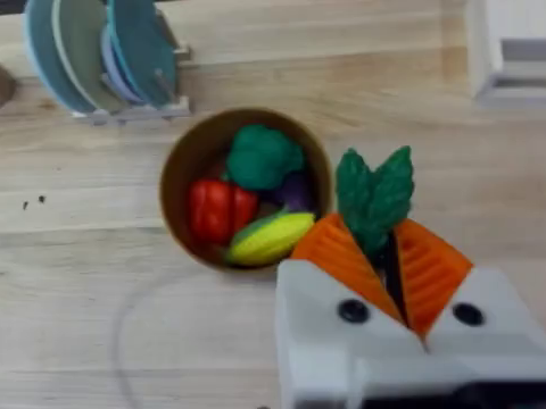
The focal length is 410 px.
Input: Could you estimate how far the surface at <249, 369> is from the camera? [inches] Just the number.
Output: 15.1
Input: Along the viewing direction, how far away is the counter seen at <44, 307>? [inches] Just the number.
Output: 16.1
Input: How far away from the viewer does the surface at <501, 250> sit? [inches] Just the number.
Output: 15.7
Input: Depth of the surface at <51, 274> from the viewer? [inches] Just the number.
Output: 16.5
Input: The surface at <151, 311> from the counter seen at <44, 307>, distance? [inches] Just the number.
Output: 4.3
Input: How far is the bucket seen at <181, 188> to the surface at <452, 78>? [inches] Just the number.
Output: 12.1
